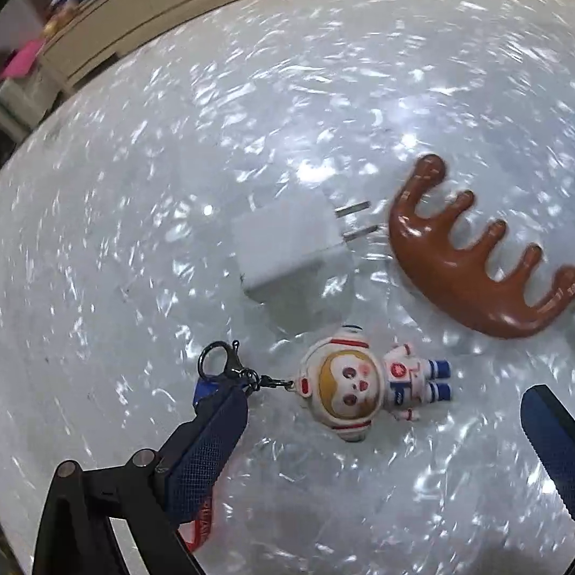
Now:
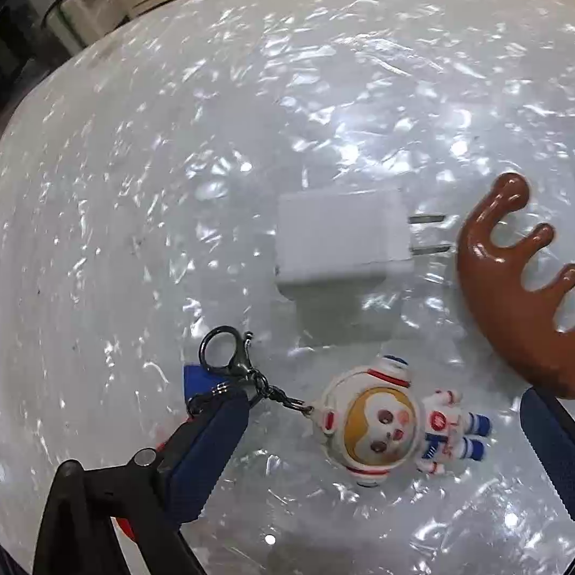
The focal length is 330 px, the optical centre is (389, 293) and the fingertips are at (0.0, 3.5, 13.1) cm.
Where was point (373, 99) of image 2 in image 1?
[295, 121]
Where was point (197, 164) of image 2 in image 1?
[161, 212]
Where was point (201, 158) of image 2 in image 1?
[163, 207]
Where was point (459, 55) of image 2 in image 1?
[364, 62]
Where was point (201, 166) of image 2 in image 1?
[165, 214]
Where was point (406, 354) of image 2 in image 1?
[360, 321]
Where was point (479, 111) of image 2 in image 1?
[388, 106]
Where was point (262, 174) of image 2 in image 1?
[216, 209]
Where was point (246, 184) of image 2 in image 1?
[205, 219]
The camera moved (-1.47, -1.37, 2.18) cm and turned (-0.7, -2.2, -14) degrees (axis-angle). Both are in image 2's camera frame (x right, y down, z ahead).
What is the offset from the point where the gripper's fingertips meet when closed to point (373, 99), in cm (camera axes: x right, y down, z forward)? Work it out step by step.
Same point in image 1: (295, 121)
Lens distortion: too large to triangulate
Depth ≈ 15.2 cm
Right of the camera ≈ -0.9 cm
Down from the camera ≈ -10.2 cm
Offset = (right, down, depth) - fingertips = (-0.9, -10.2, 15.2) - (0.0, 3.5, 13.1) = (-0.9, -13.7, 2.1) cm
Would the fingertips close on that exact spot? no
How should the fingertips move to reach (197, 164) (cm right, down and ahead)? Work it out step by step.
Same point in image 1: (161, 212)
Lens distortion: too large to triangulate
Depth ≈ 14.2 cm
Right of the camera ≈ -10.1 cm
Down from the camera ≈ -6.8 cm
Offset = (right, down, depth) - fingertips = (-10.1, -6.8, 14.2) - (0.0, 3.5, 13.1) = (-10.1, -10.3, 1.1) cm
Would the fingertips close on that exact spot? no
